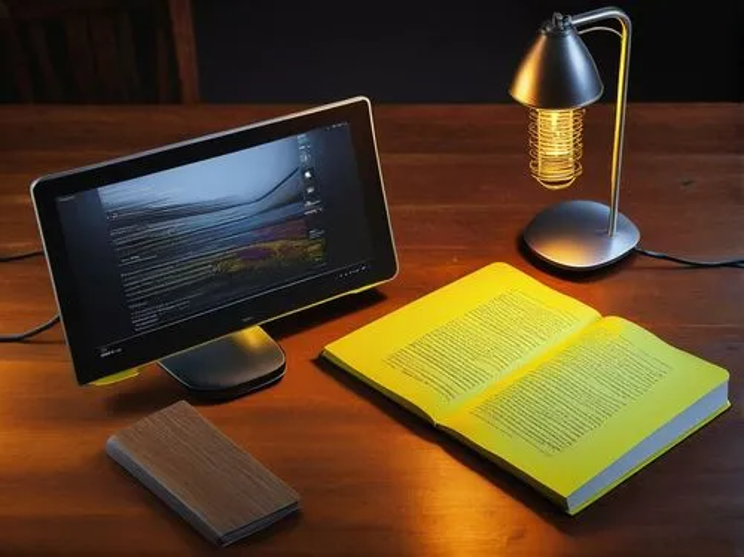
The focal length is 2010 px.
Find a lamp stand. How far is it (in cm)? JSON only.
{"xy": [589, 219], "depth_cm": 176.1}
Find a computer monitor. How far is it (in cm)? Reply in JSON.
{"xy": [213, 246], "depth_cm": 158.1}
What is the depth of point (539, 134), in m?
1.719
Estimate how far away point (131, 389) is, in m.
1.595
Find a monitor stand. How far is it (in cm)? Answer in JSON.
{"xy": [228, 365], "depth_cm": 160.1}
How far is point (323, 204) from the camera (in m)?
1.628
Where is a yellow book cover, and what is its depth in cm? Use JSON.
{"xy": [536, 380], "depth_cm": 156.8}
